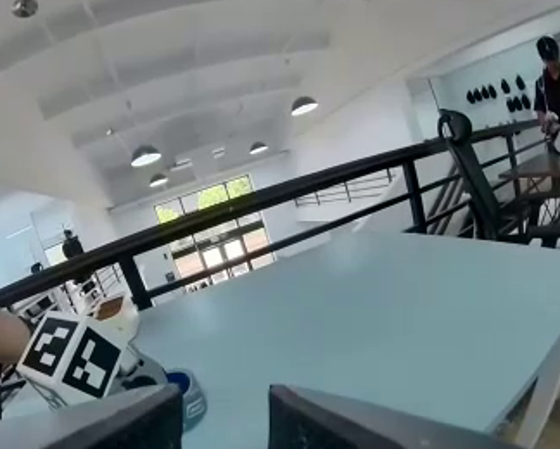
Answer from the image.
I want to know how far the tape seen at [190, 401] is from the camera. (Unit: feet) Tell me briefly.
0.9 ft.
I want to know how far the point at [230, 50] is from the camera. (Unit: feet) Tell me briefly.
13.6 ft.
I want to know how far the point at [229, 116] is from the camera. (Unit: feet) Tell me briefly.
19.5 ft.
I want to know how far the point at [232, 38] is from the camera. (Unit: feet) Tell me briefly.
12.8 ft.
